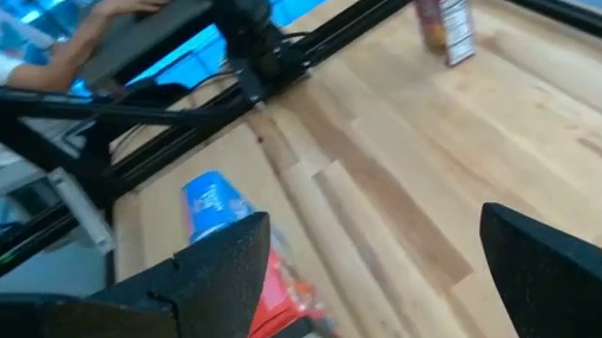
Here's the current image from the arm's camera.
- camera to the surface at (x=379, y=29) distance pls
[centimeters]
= 67.5
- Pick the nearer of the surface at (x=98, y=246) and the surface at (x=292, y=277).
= surface at (x=292, y=277)
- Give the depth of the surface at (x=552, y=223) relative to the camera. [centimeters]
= 35.8
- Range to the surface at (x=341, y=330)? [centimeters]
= 37.2
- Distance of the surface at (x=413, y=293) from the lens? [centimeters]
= 38.4
